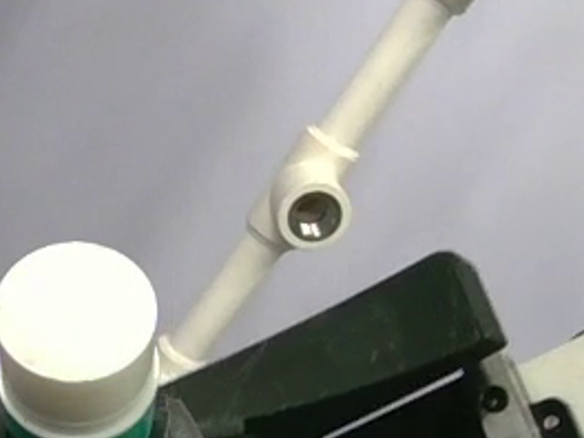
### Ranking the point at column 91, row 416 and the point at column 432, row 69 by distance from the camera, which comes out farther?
the point at column 432, row 69

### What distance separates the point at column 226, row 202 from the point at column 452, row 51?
Straight line: 223 millimetres.

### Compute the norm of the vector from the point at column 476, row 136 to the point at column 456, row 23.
93 millimetres

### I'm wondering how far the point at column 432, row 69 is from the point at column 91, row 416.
It's about 745 millimetres.

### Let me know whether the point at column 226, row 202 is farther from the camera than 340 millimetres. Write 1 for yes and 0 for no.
1

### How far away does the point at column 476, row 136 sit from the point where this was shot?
Maybe 832 millimetres.

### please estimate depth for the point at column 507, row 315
Looks like 854 millimetres.

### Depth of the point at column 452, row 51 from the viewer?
Around 823 millimetres.

